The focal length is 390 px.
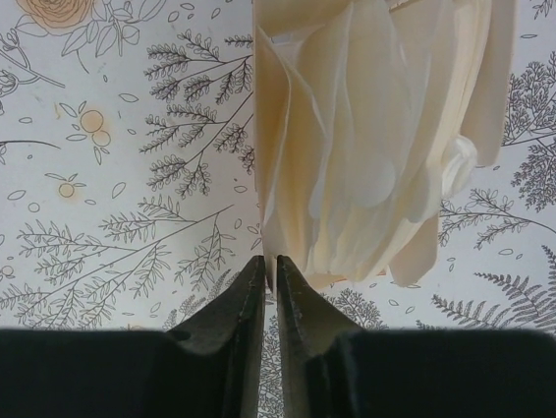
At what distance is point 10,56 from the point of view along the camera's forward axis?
19.6cm

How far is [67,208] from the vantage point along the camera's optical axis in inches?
8.56

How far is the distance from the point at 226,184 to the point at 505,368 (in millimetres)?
194

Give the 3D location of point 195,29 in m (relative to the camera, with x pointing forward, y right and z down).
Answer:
(0.196, -0.042, -0.091)

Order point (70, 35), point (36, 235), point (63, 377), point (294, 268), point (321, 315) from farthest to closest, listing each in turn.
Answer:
point (36, 235) > point (70, 35) > point (294, 268) > point (321, 315) > point (63, 377)

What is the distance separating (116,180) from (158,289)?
0.070 m

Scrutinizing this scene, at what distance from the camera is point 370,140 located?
0.154 meters

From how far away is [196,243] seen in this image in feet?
0.741

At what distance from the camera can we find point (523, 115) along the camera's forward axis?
0.213 meters

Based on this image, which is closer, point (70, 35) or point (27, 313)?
point (70, 35)

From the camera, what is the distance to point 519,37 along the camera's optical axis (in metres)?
0.202

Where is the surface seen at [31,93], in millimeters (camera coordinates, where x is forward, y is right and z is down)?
(201, -130, -61)

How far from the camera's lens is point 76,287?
0.756ft

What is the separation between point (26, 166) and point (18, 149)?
0.010 m

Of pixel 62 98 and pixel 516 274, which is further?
pixel 516 274

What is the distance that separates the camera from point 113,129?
207 millimetres

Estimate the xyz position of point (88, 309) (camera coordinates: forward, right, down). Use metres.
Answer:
(0.235, -0.117, 0.062)

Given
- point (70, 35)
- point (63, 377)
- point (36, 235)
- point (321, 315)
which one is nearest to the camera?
point (63, 377)

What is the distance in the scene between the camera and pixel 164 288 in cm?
23.3

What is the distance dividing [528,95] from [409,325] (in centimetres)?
14.9

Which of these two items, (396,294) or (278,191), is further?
(396,294)

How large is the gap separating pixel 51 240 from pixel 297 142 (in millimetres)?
162

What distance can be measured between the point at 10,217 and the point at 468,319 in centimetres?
28.6
